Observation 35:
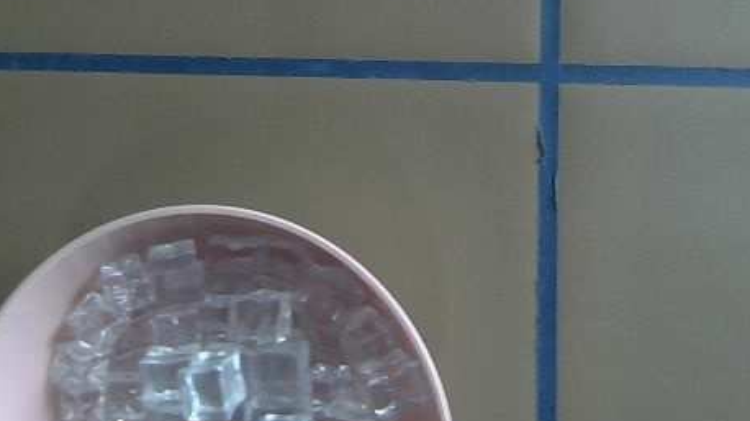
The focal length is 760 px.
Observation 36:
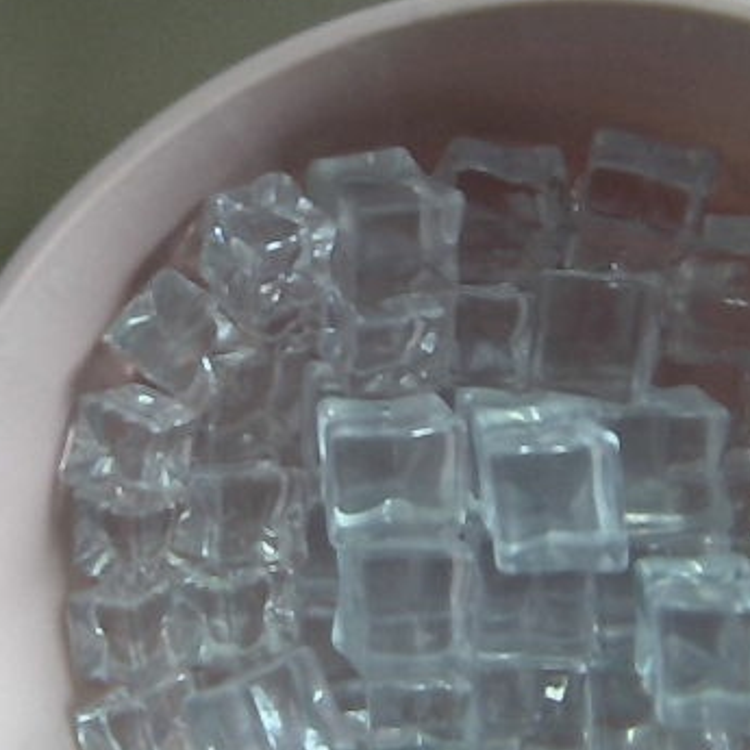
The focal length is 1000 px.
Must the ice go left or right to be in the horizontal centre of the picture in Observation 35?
Right
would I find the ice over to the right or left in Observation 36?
Right
